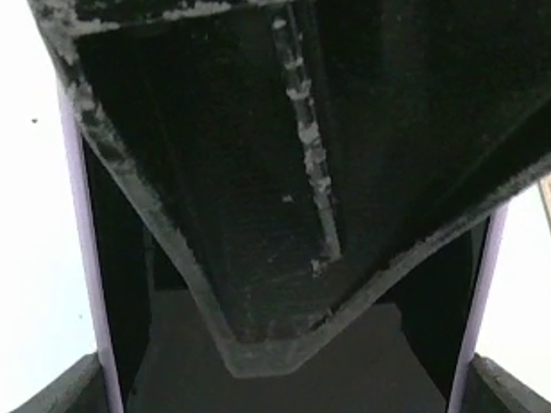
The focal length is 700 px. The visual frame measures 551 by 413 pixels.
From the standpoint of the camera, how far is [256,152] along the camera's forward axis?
0.309ft

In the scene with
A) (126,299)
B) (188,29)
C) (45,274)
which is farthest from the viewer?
(45,274)

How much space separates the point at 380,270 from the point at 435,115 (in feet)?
0.084

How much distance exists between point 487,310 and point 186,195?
0.634ft

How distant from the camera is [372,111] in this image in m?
0.089

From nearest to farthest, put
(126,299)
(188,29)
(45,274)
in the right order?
(188,29), (126,299), (45,274)

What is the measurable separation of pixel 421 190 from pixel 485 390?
0.160 feet

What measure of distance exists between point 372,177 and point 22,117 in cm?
15.1

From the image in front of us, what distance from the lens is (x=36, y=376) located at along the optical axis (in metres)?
0.211

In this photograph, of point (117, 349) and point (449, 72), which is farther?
point (117, 349)

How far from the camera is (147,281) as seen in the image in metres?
0.128

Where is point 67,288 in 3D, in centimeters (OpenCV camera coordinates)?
(-6.4, 2.5, 21.6)

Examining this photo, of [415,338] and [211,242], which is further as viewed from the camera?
[415,338]

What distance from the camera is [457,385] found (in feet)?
0.459

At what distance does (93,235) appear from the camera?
12.4 centimetres

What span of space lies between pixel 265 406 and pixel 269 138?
0.070m

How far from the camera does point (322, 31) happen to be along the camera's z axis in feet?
0.273

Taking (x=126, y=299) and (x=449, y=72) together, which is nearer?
(x=449, y=72)

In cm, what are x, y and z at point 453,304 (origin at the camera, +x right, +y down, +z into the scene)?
(3.4, 1.9, 13.1)

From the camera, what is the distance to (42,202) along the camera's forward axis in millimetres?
215

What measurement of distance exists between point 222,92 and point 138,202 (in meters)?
0.020

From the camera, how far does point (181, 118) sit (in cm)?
9.2

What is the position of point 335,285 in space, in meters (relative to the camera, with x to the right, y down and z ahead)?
(0.009, 0.012, 0.105)
